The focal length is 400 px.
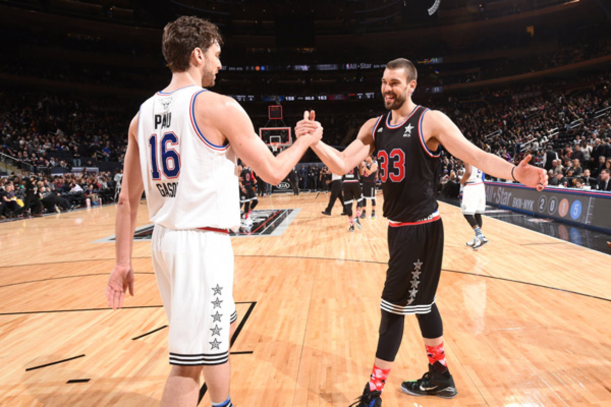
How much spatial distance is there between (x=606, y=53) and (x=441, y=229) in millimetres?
30662

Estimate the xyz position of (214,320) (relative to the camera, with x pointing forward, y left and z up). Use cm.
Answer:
(165, 38, -49)

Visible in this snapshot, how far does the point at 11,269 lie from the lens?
7.08 meters

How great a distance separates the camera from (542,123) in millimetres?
23734

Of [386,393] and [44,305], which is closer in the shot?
[386,393]

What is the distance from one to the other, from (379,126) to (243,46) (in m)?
33.8

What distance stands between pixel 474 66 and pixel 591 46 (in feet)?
29.2

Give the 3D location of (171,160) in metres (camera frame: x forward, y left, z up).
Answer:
(1.71, 0.58, 0.19)

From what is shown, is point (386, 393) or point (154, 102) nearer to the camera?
point (154, 102)

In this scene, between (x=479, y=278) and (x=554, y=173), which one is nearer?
(x=479, y=278)

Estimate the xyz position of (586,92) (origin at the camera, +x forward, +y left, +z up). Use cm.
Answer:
(2575, -1821, 717)

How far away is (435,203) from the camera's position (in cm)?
259

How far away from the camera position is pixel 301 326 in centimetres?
398

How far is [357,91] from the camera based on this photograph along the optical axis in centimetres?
3653

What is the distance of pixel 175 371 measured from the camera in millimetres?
1616

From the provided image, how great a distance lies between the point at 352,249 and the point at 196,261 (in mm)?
6302

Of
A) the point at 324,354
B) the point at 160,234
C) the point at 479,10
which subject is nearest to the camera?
the point at 160,234

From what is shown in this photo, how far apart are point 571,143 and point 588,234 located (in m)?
10.9

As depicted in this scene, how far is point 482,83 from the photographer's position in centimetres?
3250

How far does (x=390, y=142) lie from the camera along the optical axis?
2576mm

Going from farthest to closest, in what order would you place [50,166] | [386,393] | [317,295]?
1. [50,166]
2. [317,295]
3. [386,393]

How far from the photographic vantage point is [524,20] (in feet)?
101

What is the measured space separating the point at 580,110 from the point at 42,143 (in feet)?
100
